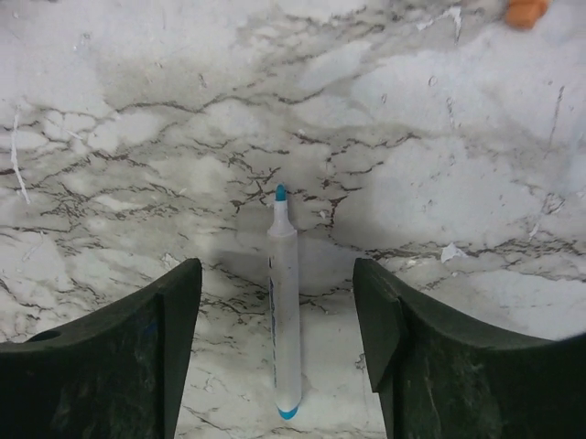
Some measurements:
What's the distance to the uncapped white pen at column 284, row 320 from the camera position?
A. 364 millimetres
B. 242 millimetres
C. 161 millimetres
C
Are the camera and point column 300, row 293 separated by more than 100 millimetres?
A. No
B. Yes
B
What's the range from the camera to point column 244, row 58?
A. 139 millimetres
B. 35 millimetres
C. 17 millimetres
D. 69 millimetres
A
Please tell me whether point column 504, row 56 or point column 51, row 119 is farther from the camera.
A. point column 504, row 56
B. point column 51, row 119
B
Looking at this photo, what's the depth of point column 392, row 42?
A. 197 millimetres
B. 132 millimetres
B
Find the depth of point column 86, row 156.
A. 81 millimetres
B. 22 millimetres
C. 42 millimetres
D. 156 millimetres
D
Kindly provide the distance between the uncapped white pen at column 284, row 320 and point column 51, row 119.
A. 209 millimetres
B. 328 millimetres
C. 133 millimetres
C
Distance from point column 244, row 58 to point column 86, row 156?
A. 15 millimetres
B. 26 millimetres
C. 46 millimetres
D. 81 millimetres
D
